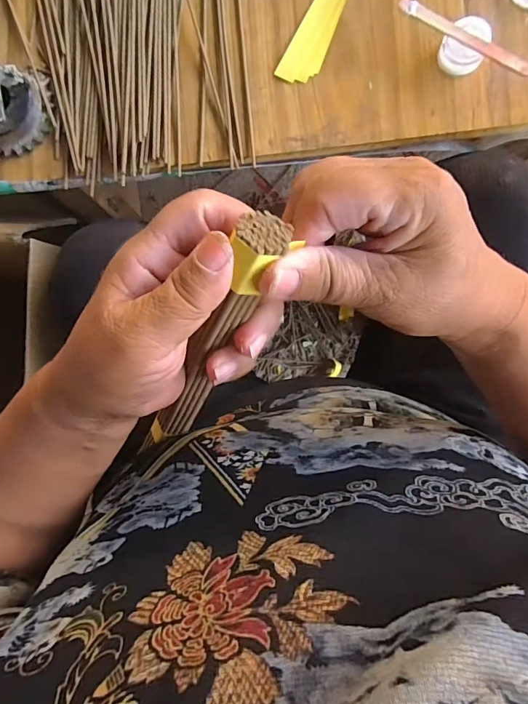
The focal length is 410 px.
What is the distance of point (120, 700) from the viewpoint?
0.128m

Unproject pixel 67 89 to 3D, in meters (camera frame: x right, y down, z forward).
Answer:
(-0.194, -0.258, 0.386)

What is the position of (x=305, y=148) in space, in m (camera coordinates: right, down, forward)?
(0.038, -0.190, 0.378)

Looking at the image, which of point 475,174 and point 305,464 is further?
point 475,174

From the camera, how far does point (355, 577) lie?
0.529 ft

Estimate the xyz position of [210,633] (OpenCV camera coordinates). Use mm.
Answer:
(-18, 92, 141)

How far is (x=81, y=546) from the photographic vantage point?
0.195 m

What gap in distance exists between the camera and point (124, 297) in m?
0.159

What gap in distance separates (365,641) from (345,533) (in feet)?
0.127

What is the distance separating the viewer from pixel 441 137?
0.376m

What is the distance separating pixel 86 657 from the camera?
0.469 ft

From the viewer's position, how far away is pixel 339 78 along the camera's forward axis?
0.374 m

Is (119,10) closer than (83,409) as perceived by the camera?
No

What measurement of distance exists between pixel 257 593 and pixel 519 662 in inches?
3.06

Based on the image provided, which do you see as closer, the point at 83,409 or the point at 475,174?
the point at 83,409

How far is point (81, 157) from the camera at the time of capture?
388mm

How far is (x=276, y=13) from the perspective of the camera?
378 mm

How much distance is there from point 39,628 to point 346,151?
0.401 m

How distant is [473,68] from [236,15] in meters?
0.222

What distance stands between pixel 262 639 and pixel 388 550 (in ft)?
0.195

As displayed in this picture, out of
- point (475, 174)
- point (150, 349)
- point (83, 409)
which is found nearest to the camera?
point (150, 349)

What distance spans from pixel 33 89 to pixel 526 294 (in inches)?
17.97

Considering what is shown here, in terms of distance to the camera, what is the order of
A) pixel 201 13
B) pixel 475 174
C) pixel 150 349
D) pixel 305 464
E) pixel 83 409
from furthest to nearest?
1. pixel 201 13
2. pixel 475 174
3. pixel 305 464
4. pixel 83 409
5. pixel 150 349
